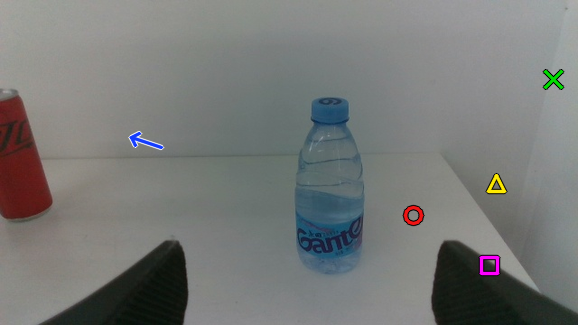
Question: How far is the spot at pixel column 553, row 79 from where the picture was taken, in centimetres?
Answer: 57.9 centimetres.

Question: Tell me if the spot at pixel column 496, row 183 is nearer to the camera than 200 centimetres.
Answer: yes

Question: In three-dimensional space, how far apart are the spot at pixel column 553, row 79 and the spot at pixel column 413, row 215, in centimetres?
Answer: About 30.4 centimetres.

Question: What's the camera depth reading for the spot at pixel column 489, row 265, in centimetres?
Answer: The depth is 9.9 centimetres.

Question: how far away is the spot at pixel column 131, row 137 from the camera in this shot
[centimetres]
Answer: Somewhere near 65.3 centimetres.

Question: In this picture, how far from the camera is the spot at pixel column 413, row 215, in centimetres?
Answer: I'd say 48.8 centimetres.

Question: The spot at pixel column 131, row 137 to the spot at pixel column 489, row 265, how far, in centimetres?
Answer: Close to 63.0 centimetres.

